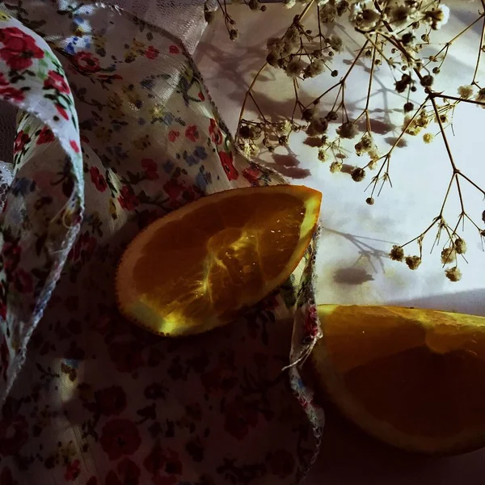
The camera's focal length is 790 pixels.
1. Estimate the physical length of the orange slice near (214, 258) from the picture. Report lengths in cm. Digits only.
7.0
